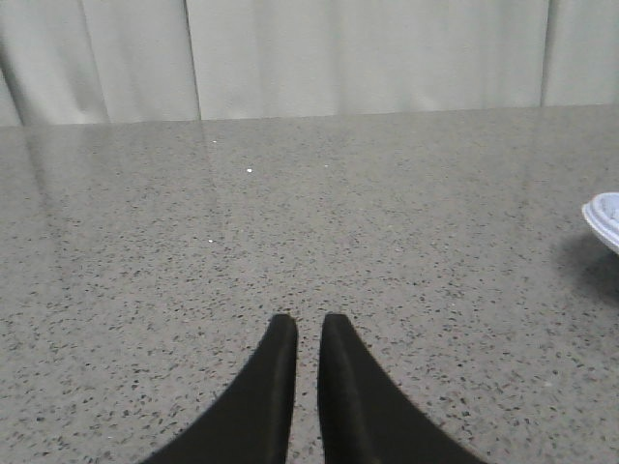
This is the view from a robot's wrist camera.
Seen from the camera, point x=346, y=112 lies at a depth of 630 millimetres.
The Euclidean distance from point x=14, y=236 to point x=151, y=40 measures 323 millimetres.
As for point x=413, y=394 and point x=500, y=237, the farther away is point x=500, y=237.
In this image, the depth of point x=151, y=40 is roughly 579 millimetres.
Point x=111, y=439 appears at a camera distance of 187 millimetres.
